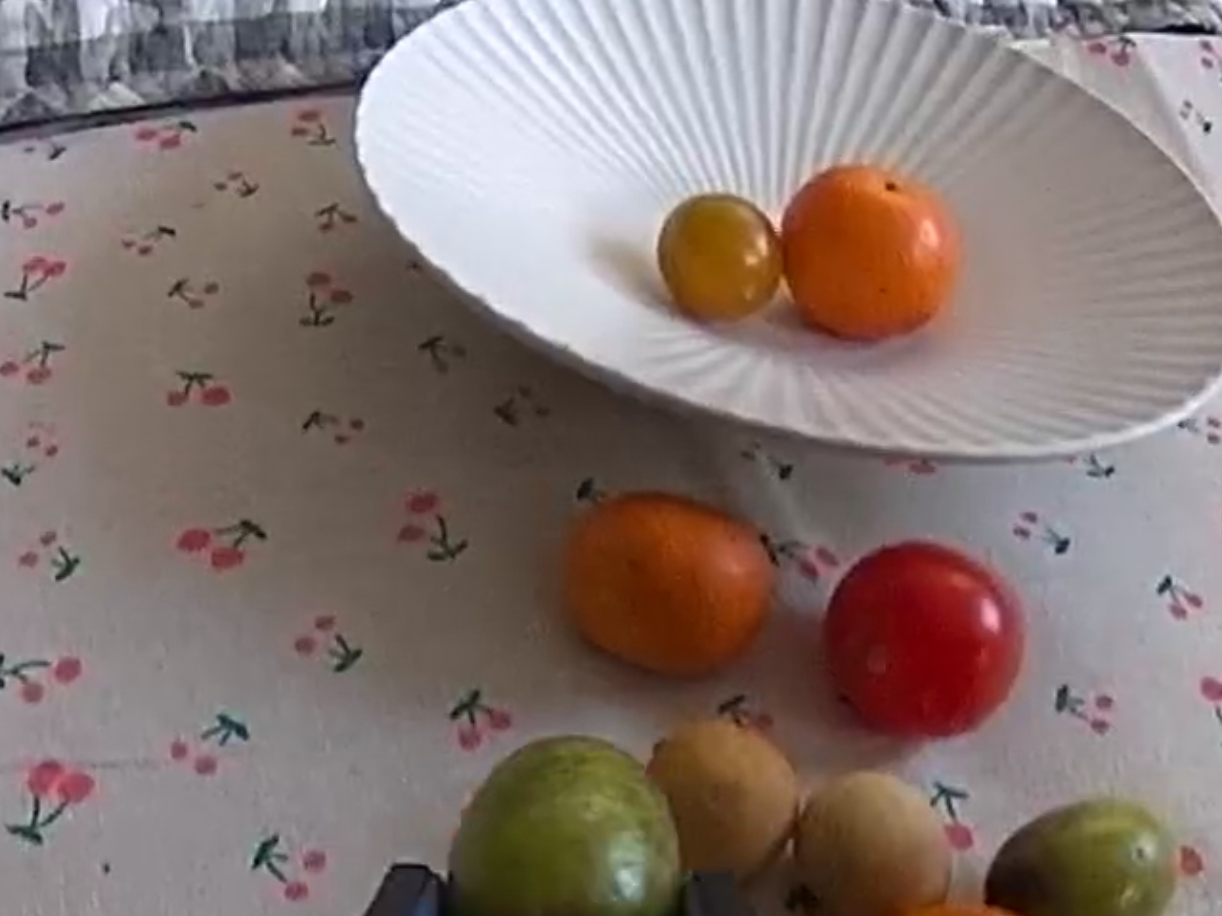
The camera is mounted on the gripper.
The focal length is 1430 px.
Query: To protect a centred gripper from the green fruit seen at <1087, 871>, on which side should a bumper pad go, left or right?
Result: right
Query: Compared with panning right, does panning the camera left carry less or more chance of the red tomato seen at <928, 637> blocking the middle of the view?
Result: less
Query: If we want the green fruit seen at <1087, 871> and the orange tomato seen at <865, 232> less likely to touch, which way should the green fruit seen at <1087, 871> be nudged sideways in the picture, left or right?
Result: right
